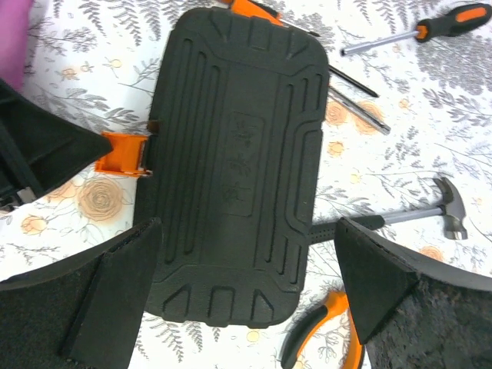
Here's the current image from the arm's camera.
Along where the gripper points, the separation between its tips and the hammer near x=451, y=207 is 4.9 inches.
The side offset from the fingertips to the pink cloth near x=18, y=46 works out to 7.2 inches left.
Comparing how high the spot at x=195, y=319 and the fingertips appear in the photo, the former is lower.
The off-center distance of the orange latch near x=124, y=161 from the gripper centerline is 4.2 inches left.
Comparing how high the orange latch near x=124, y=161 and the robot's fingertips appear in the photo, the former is higher.
